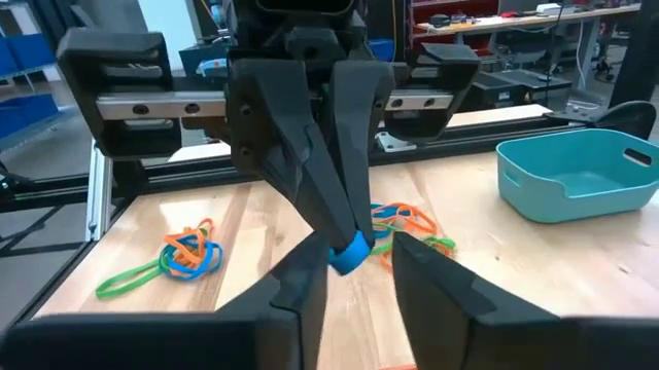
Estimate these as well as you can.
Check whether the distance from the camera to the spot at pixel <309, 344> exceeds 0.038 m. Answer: yes
